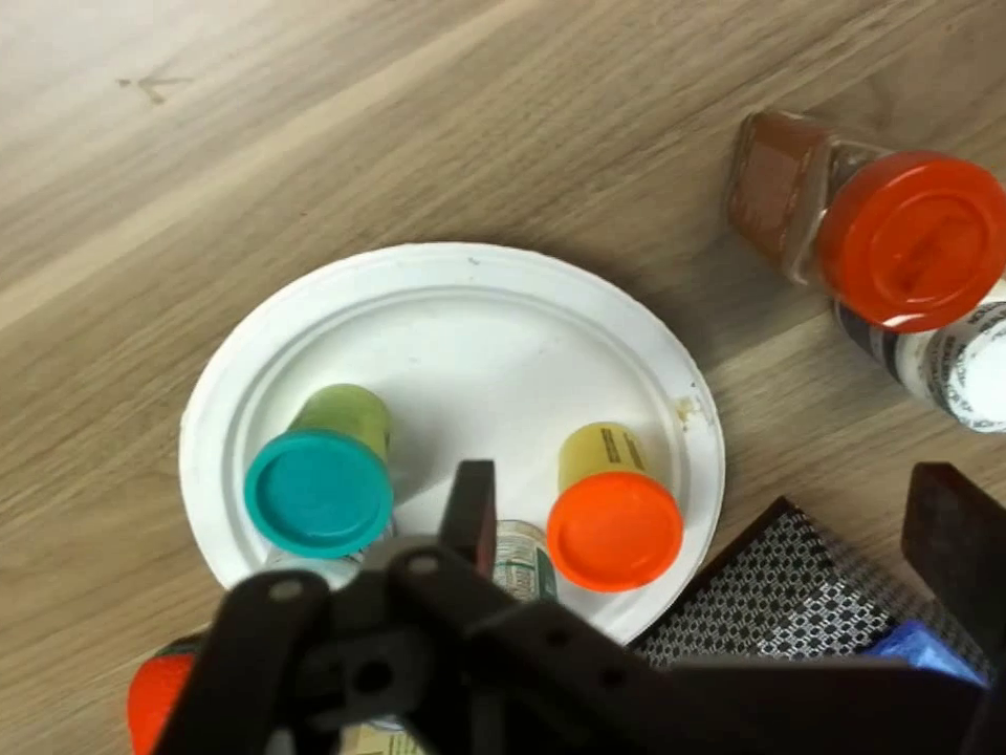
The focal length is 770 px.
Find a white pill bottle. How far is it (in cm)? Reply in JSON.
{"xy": [990, 365], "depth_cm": 23.1}
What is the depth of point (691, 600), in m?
0.35
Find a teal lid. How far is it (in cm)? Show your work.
Location: (315, 486)
Edges: (246, 487), (392, 500)
Span in the image = √((392 − 246)² + (500 − 487)²) = 147 px
Real span ≈ 5.0 cm
Distance = focal length × real span / span in the image = 770 × 5.0 / 147 = 26.2 cm
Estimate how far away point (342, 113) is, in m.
0.27
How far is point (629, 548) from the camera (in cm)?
28.4
